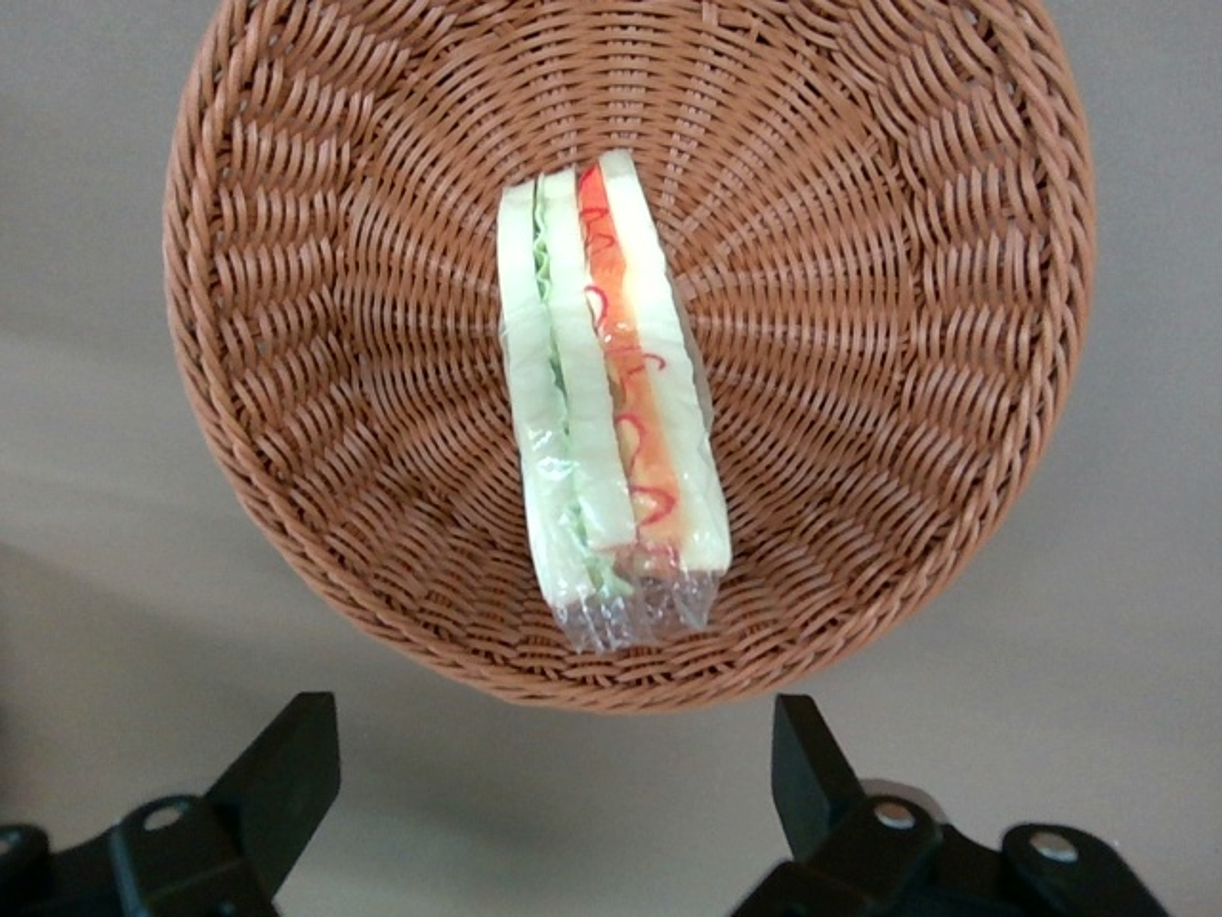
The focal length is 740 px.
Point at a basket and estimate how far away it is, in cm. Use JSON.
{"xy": [881, 381], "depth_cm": 27.7}
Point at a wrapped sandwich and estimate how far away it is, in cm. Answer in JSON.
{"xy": [606, 409], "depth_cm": 19.3}
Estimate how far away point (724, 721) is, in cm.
34.5
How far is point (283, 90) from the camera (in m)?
0.230
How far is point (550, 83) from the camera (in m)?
0.252
